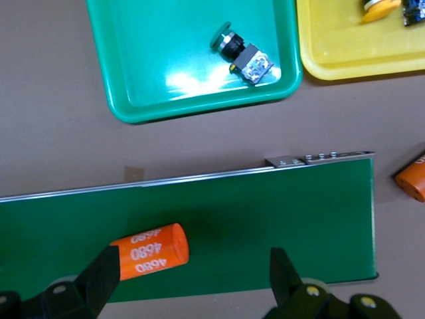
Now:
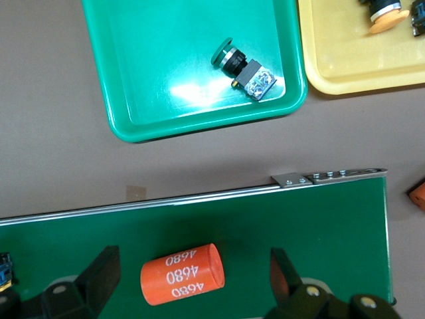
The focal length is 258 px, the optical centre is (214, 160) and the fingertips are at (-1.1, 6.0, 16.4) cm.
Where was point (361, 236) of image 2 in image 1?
[348, 215]
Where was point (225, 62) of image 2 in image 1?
[223, 45]
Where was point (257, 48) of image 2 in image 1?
[254, 33]
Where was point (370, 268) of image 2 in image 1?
[356, 246]
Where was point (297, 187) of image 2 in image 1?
[289, 167]
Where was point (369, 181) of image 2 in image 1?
[357, 162]
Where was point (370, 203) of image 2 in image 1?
[358, 183]
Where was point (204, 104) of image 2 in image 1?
[202, 87]
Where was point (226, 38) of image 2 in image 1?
[225, 22]
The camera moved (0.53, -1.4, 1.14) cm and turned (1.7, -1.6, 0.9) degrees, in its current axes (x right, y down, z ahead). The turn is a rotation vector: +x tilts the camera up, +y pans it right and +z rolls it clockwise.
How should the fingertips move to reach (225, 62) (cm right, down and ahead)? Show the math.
Match in image 1: (223, 45)
Lens distortion: small
With the camera's turn undone = (223, 45) rotated by (-1.7, 1.6, -0.9) degrees = (228, 54)
Parallax in y = 54 − 62 = -8 px, too small to triangulate
Depth ≈ 30.6 cm
Right of the camera = (x − centre x) × depth ÷ focal length = (225 − 214) × 30.6 ÷ 258 = 1.3 cm
Down from the camera = (y − centre y) × depth ÷ focal length = (62 − 160) × 30.6 ÷ 258 = -11.6 cm
From the fingertips = (right, down, depth) − fingertips = (1.3, -11.6, 30.6) − (-1.1, 6.0, 16.4) = (2.4, -17.6, 14.2) cm
Between the fingers? no
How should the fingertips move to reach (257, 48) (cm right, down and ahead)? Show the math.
Match in image 1: (254, 33)
Lens distortion: small
With the camera's turn undone = (254, 33) rotated by (-1.7, 1.6, -0.9) degrees = (259, 41)
Parallax in y = 41 − 48 = -7 px, too small to triangulate
Depth ≈ 32.8 cm
Right of the camera ≈ 5.5 cm
Down from the camera ≈ -14.4 cm
From the fingertips = (right, down, depth) − fingertips = (5.5, -14.4, 32.8) − (-1.1, 6.0, 16.4) = (6.6, -20.4, 16.4) cm
Between the fingers? no
